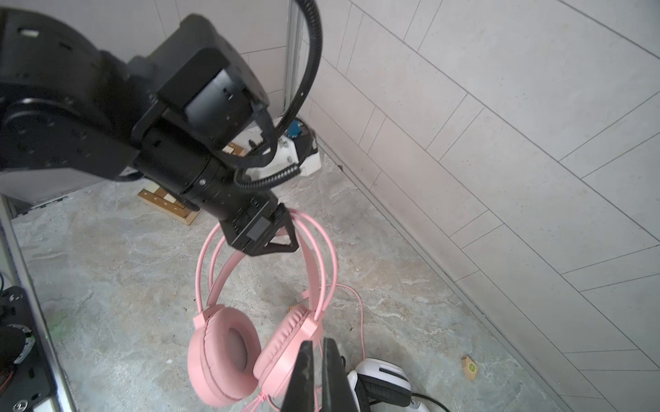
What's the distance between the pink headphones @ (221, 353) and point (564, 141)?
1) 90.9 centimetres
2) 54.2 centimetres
2)
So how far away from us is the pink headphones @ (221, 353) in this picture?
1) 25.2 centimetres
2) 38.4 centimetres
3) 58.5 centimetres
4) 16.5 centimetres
1)
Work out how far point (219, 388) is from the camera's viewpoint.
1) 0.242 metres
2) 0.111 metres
1)
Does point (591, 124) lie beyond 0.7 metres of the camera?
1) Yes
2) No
2)
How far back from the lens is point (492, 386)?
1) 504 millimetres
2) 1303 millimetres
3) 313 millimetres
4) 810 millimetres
1)
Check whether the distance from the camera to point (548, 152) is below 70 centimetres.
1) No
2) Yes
2)
